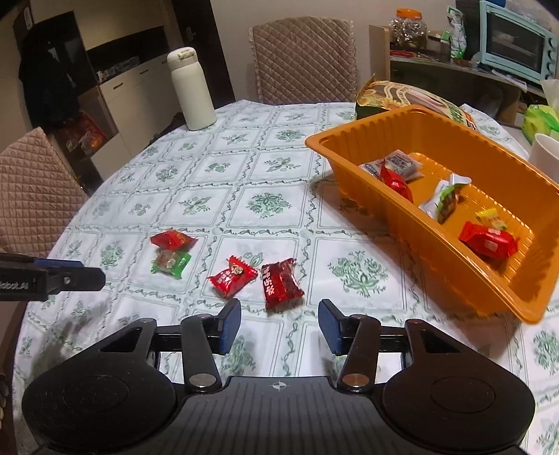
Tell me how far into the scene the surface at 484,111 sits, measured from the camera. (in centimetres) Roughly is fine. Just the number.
79
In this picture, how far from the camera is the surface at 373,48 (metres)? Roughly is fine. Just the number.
0.86
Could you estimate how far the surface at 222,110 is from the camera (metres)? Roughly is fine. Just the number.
0.58
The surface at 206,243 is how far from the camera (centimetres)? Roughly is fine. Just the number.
28
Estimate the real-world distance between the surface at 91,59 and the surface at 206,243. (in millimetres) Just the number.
2398
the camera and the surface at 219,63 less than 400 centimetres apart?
Yes.
